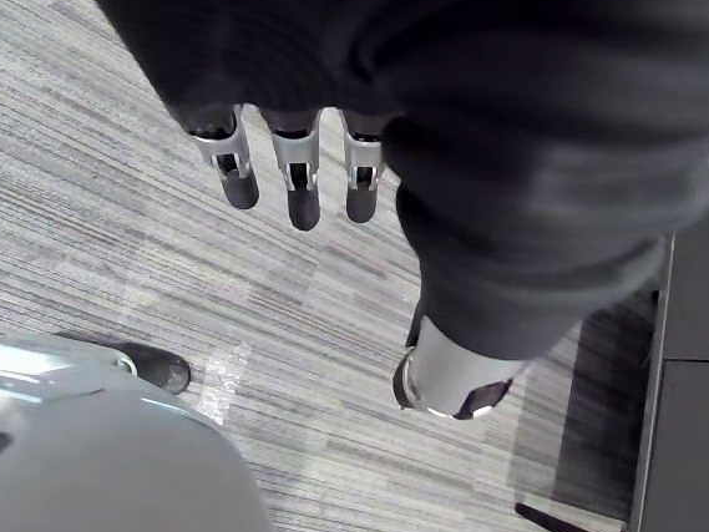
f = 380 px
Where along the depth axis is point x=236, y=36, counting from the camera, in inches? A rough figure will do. It's 3 in away.
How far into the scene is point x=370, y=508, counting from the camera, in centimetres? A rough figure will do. It's about 65 cm away.
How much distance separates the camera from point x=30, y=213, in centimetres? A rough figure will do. About 50 cm from the camera.
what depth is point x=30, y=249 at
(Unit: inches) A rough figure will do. It's roughly 20 in from the lens.
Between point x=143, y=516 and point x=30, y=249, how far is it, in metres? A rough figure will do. I get 0.53 m.
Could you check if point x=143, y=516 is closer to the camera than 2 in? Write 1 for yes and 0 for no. 0
